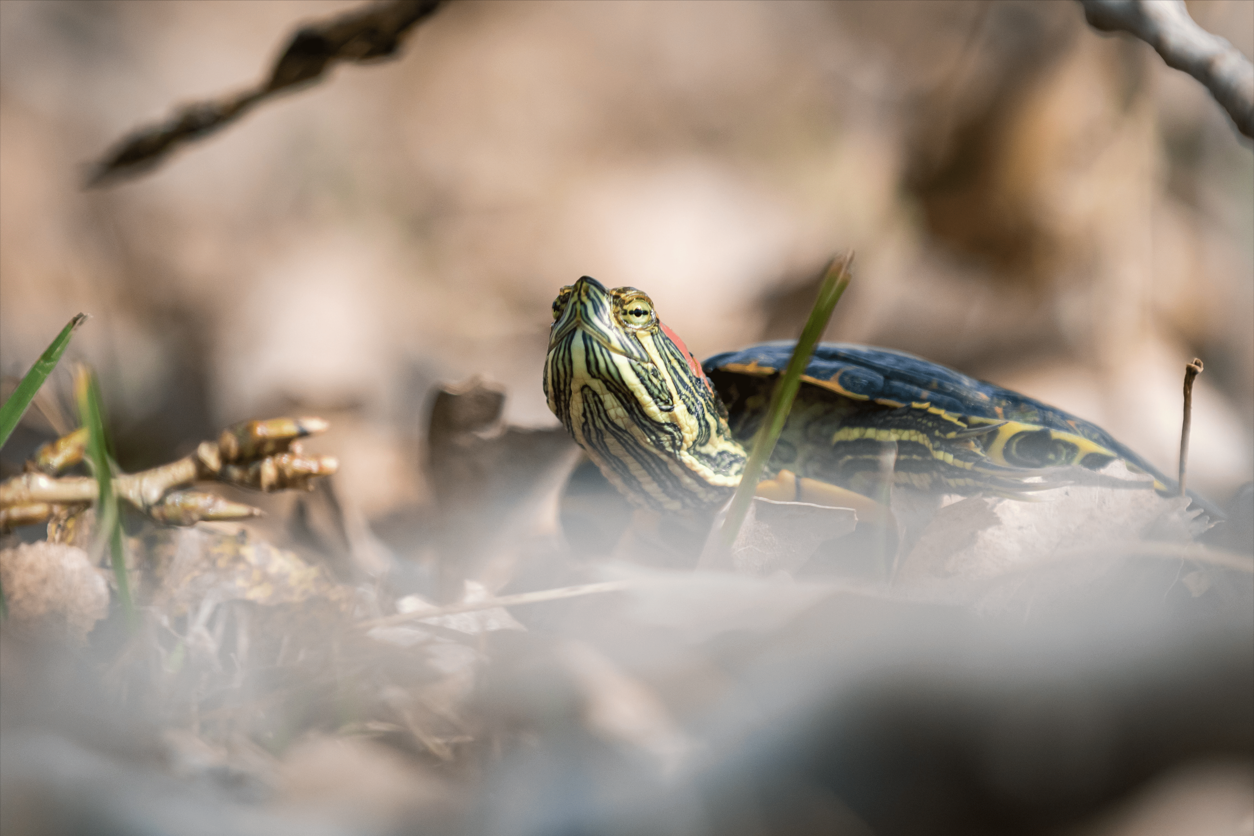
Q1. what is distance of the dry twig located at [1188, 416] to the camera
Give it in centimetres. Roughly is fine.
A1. 20

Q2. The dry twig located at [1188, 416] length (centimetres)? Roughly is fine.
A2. 3

